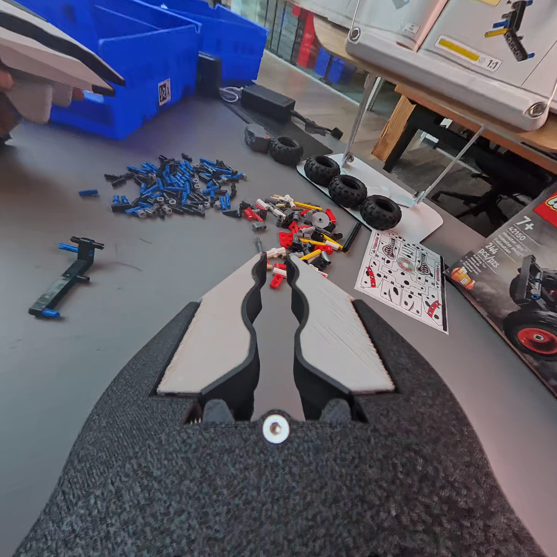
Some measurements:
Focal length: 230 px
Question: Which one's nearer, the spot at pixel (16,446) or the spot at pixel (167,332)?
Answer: The spot at pixel (167,332).

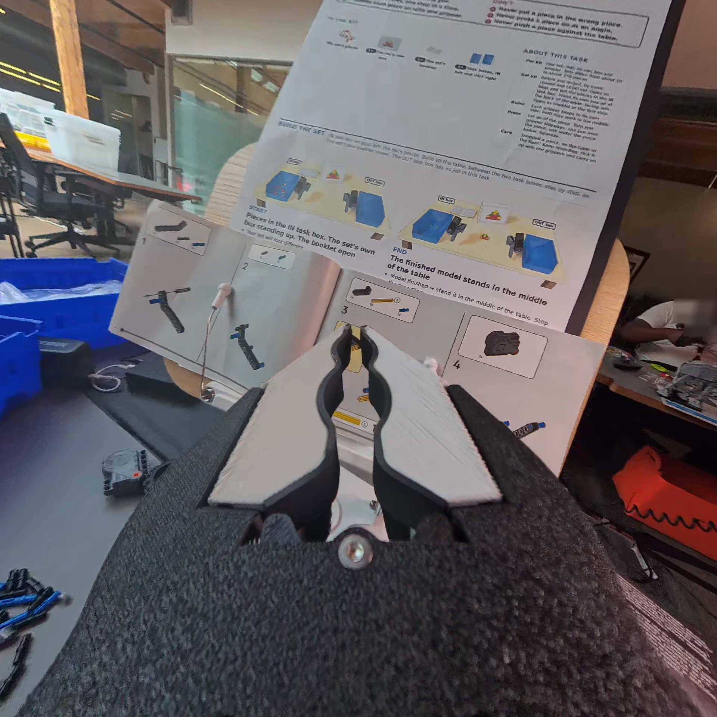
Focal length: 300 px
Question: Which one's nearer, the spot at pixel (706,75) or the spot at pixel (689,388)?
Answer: The spot at pixel (689,388).

